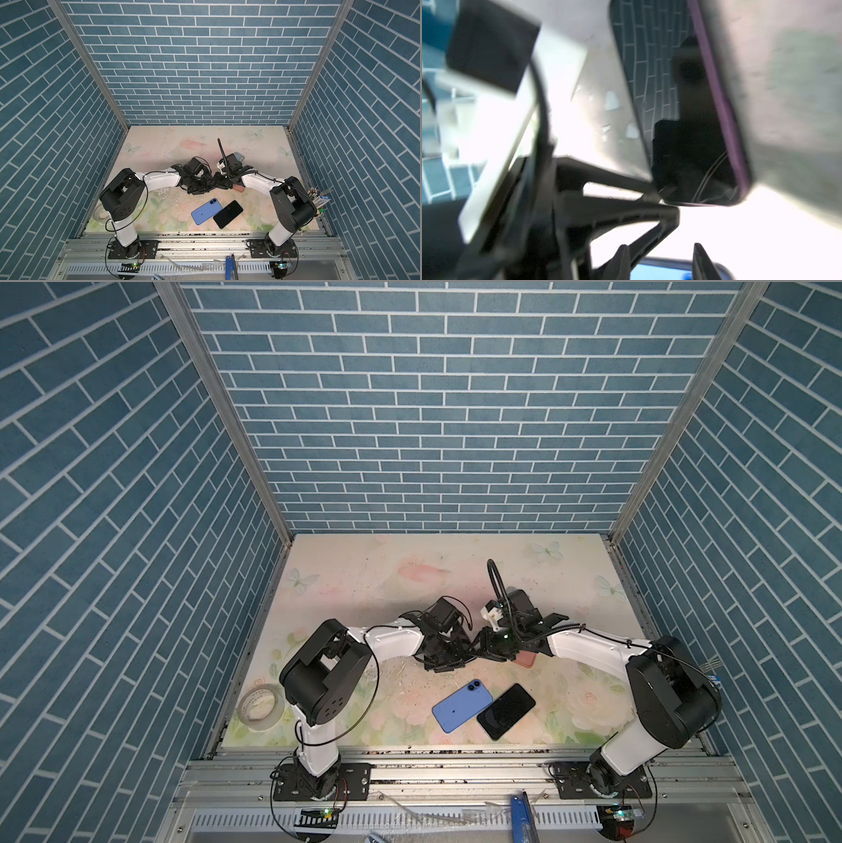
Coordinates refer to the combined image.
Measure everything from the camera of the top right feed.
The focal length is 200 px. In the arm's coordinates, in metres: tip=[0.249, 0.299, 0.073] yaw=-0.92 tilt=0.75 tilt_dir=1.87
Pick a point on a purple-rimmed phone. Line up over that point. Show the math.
Purple-rimmed phone: at (676, 89)
Going straight down, the gripper lands at: (713, 200)
Gap right in the picture ≈ -0.028 m
Gap up in the picture ≈ 0.069 m
Picture right, in the arm's axes = (cos(yaw), sin(yaw)) = (cos(-0.92), sin(-0.92)) = (0.606, -0.796)
Picture up, in the arm's axes = (-sin(yaw), cos(yaw)) = (0.796, 0.606)
Move = gap right * picture right + gap up * picture up = -0.028 * (0.606, -0.796) + 0.069 * (0.796, 0.606) = (0.038, 0.064) m
Target = tip + move = (0.249, 0.299) + (0.038, 0.064) = (0.287, 0.363) m
Distance to move = sqrt(0.038^2 + 0.064^2) = 0.074 m
Lined up already (within 0.02 m)? 0.074 >= 0.02, so no
